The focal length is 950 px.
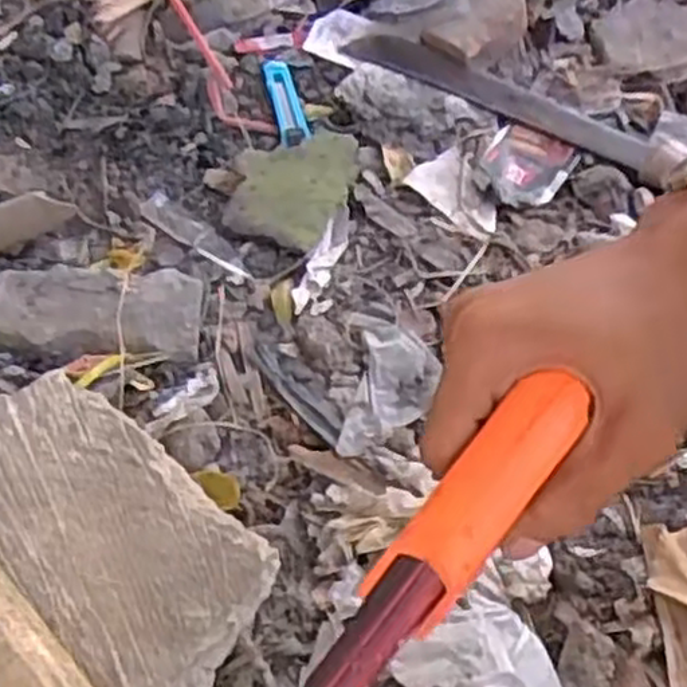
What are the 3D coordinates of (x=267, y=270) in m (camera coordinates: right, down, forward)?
(-0.059, -0.055, 0.730)

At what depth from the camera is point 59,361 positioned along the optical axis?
0.677 meters

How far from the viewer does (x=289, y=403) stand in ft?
2.179

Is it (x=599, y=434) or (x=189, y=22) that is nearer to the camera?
(x=599, y=434)

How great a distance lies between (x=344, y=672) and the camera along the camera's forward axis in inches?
13.02

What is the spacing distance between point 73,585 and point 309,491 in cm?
16.8

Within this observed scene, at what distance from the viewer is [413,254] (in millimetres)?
746

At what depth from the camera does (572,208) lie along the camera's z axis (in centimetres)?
77.3

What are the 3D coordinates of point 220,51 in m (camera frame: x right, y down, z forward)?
(-0.111, -0.260, 0.866)

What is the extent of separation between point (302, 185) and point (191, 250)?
0.105 meters

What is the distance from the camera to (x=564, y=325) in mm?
321

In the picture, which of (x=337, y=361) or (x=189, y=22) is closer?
(x=337, y=361)

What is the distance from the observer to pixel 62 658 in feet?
1.567

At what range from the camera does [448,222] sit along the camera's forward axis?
2.516 feet

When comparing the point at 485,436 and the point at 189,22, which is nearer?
the point at 485,436

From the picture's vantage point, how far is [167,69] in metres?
0.849

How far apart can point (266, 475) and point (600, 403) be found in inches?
13.93

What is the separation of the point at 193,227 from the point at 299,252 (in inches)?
3.57

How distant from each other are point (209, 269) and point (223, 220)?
49mm

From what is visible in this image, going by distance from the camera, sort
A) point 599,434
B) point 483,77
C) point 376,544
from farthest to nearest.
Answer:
point 483,77
point 376,544
point 599,434

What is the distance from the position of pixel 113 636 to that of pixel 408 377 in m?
0.276

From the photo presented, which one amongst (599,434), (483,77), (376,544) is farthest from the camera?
(483,77)

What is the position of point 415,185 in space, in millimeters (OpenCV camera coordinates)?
(59, -129, 796)
